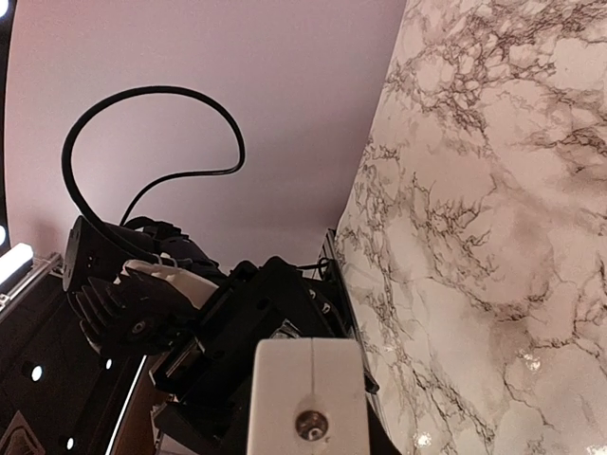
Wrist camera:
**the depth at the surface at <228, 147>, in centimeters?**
66.6cm

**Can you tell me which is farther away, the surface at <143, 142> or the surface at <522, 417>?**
The surface at <143, 142>

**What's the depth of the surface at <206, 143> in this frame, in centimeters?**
66.1cm

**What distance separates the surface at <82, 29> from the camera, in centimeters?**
52.3cm

